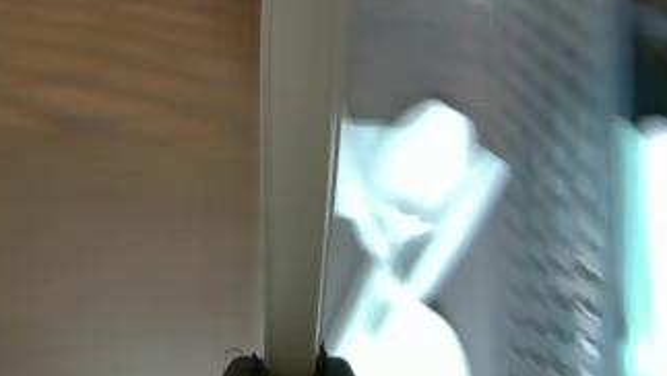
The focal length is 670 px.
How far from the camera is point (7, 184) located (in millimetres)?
311

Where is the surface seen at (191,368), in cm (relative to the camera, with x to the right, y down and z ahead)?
(-6.8, 8.5, 31.7)

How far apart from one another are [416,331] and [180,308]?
11.3 cm

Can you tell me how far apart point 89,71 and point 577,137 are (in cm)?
24.2

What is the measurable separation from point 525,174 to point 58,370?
244 millimetres

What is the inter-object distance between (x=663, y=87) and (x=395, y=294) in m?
0.167

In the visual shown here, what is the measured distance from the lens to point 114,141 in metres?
0.318

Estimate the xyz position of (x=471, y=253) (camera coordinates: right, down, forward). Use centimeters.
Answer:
(6.6, 3.1, 33.4)

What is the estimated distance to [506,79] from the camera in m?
0.339

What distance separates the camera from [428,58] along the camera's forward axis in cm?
33.6

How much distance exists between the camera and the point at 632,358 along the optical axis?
332 millimetres

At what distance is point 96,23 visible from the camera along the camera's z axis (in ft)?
1.049

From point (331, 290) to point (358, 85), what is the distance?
0.100m

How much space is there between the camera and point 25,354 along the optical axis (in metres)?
0.308

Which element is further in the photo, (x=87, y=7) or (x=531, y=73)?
(x=531, y=73)

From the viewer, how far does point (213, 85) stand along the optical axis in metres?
0.325

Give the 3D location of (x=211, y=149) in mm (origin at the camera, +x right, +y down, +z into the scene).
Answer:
(-60, -19, 323)

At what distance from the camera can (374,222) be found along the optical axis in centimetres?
32.9

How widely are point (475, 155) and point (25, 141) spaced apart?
22.0 cm
